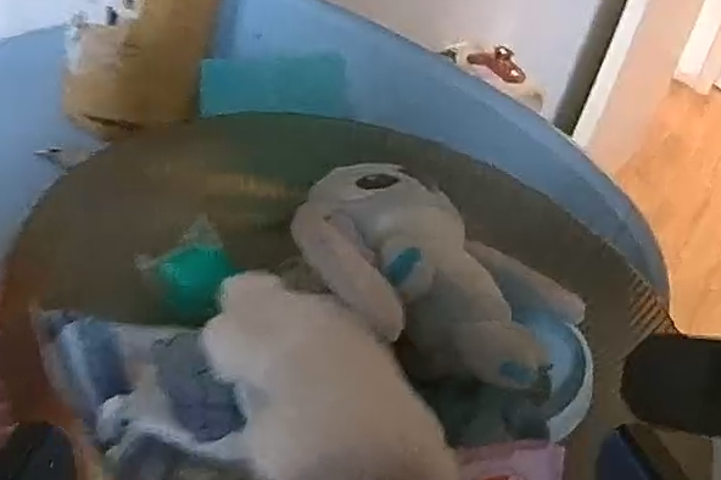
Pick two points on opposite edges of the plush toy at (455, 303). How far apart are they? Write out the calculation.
Actual span ~ 11.8 cm
Endpoints: (310, 191), (542, 370)
Span in pixels = sqrt((542 - 310)**2 + (370 - 191)**2) = 293 px
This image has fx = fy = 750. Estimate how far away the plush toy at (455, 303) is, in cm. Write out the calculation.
Distance = focal length * actual span / span in pixels = 750 * 11.8 / 293 = 30.2 cm
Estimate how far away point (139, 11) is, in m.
0.39
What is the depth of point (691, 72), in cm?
325.2
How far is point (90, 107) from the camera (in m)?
0.44
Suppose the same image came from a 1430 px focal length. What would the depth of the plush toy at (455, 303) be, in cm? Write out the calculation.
Distance = focal length * actual span / span in pixels = 1430 * 11.8 / 293 = 57.6 cm
